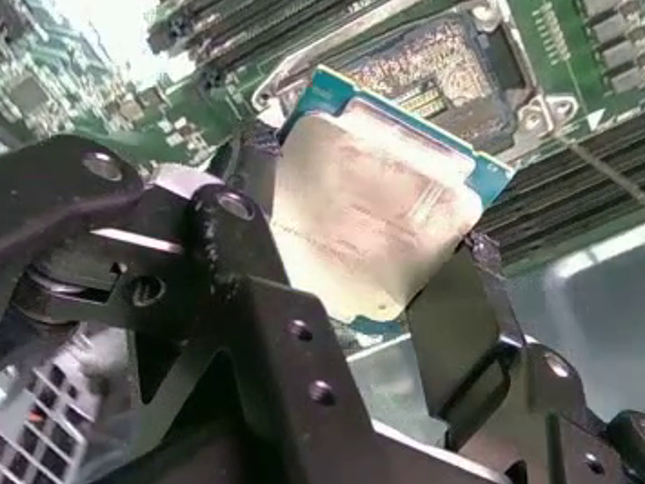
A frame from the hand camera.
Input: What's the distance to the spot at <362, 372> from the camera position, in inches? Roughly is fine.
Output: 12in
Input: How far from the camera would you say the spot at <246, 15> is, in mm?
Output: 244mm
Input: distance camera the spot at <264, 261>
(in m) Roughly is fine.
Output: 0.10m
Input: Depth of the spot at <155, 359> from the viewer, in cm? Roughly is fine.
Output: 11cm
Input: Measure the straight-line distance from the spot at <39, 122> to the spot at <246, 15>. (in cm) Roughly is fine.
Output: 9cm
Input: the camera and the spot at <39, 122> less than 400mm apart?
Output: yes
